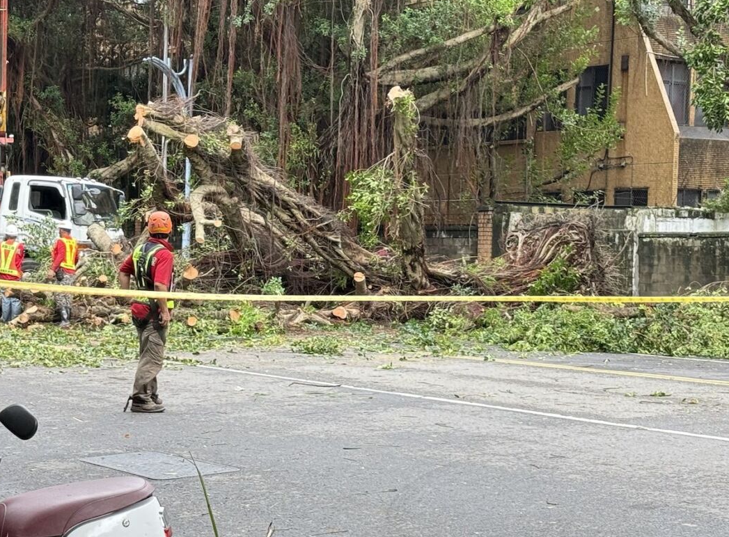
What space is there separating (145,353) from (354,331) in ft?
30.3

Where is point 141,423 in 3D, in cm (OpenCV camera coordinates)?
(-197, 137, 1075)

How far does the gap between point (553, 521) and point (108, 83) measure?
33.8 meters

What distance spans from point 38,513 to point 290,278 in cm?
1784

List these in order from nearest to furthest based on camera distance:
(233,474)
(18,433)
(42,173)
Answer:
1. (18,433)
2. (233,474)
3. (42,173)

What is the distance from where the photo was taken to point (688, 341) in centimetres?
1952

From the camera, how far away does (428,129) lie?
3352 cm

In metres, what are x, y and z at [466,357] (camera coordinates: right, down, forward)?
(1.46, 1.28, 17.60)

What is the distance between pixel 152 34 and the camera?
33299 millimetres

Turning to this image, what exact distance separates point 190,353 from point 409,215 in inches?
207

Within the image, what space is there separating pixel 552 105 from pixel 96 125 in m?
14.2

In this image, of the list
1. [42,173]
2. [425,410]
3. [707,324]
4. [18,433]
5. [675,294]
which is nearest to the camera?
[18,433]

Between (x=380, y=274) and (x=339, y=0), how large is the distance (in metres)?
11.9

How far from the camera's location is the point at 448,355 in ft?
58.3

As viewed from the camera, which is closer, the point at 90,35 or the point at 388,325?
the point at 388,325

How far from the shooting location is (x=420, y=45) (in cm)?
3250

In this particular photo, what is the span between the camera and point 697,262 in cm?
2597

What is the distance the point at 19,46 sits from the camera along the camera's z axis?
35973mm

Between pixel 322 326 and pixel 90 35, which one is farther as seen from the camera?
pixel 90 35

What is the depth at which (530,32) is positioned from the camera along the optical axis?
108ft

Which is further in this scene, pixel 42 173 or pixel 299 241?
pixel 42 173

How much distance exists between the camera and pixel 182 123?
20.3m

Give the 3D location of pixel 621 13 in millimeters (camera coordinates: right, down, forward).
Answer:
(5588, -5552, 27353)
